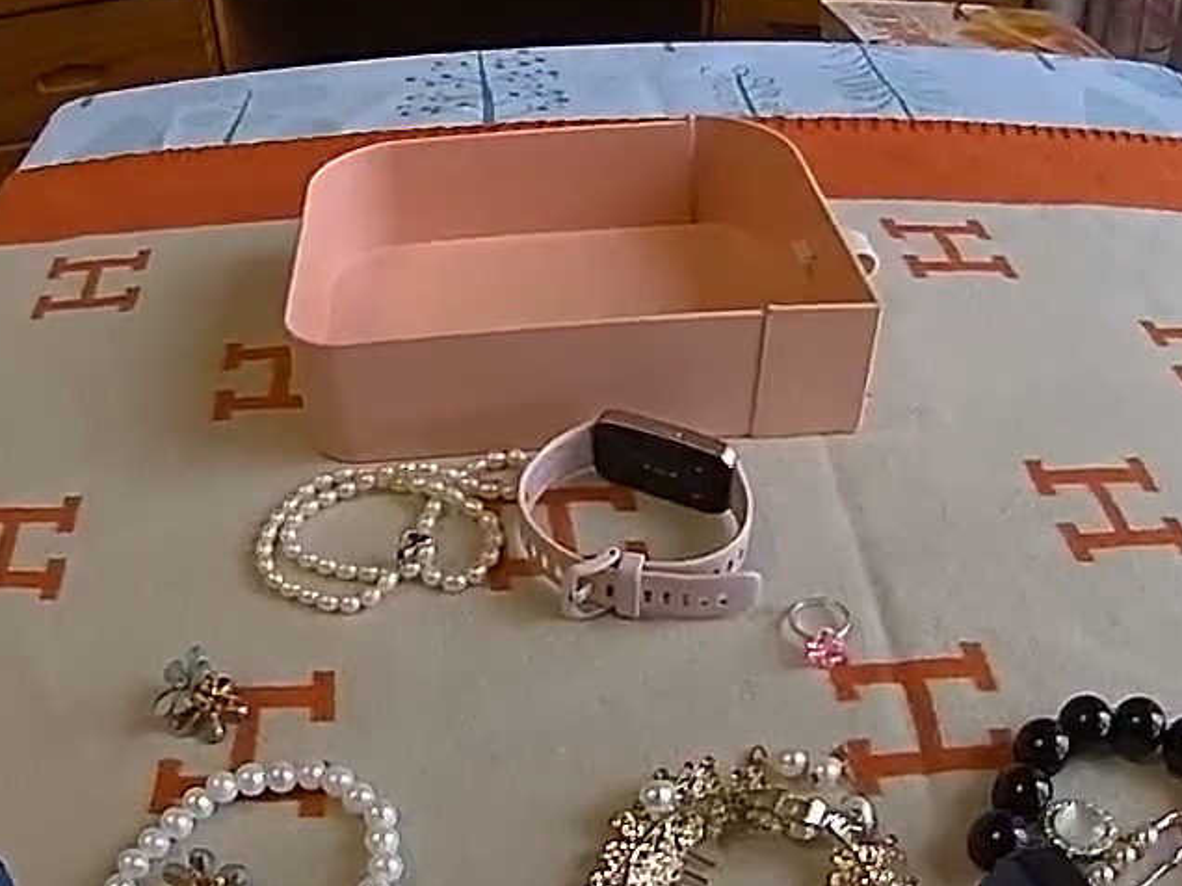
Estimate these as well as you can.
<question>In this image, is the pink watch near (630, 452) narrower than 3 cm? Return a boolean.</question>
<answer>false</answer>
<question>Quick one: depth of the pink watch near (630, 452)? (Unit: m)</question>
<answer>roughly 0.328 m</answer>
